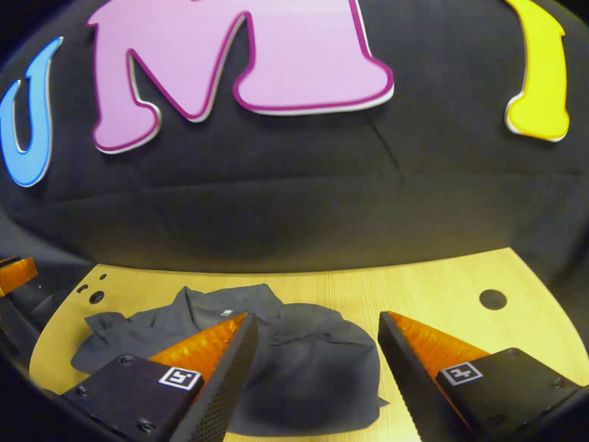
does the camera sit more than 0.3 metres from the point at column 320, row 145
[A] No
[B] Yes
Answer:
A
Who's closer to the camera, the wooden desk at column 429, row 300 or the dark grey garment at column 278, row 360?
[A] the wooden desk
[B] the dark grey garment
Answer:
B
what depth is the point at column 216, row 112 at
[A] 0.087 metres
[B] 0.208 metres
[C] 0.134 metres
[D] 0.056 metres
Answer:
B
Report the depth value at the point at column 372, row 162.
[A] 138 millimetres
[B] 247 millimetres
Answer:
B
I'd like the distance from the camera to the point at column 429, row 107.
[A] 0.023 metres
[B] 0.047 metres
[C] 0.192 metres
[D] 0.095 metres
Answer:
C
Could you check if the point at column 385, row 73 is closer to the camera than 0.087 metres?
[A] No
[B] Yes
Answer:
A
